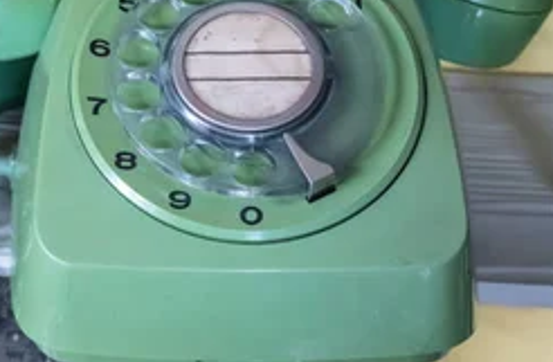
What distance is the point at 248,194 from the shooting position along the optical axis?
52 centimetres

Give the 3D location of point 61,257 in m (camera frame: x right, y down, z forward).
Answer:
(-0.09, 0.03, 0.50)

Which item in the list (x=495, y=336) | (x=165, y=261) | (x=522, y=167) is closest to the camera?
(x=165, y=261)

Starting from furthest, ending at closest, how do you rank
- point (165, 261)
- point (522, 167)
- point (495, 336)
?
point (495, 336), point (522, 167), point (165, 261)

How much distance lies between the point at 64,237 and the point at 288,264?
0.09 metres

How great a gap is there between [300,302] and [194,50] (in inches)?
4.7

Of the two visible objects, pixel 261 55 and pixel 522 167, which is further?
pixel 522 167

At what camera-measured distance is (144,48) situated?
553mm

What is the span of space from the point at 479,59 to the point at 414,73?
89 millimetres

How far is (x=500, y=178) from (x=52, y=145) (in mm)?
274

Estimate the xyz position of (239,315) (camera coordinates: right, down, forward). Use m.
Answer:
(-0.02, 0.05, 0.50)

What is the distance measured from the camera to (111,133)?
1.73ft

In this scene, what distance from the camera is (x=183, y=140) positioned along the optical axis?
20.9 inches

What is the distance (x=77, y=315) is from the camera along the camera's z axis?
50 cm

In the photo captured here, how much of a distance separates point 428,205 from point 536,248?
5.8 inches

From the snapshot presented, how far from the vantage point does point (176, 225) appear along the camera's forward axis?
51cm

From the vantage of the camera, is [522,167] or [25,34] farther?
[522,167]

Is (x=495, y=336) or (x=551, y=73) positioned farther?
(x=495, y=336)

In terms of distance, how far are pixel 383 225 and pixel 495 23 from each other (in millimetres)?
151

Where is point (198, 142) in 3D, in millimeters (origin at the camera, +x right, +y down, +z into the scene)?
(-33, -16, 530)

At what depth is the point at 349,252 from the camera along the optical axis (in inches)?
19.9

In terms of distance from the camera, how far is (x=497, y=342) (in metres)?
0.98

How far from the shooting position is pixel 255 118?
1.70 feet
